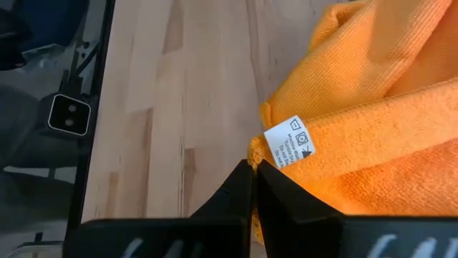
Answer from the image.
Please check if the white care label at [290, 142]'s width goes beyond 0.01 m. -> yes
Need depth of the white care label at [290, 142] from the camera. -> 0.113 m
